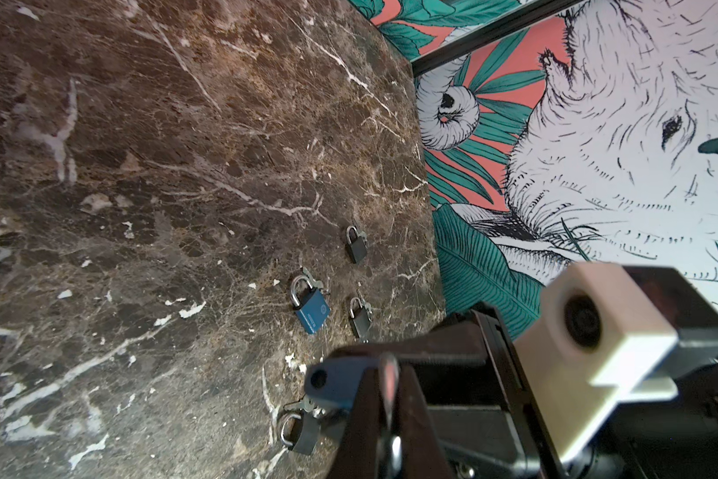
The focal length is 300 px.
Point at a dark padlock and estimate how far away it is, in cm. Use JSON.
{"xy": [358, 250], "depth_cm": 44.1}
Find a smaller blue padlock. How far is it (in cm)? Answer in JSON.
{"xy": [311, 308], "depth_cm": 34.4}
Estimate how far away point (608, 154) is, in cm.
60.8
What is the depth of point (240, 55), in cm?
33.2
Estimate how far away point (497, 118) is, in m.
0.728
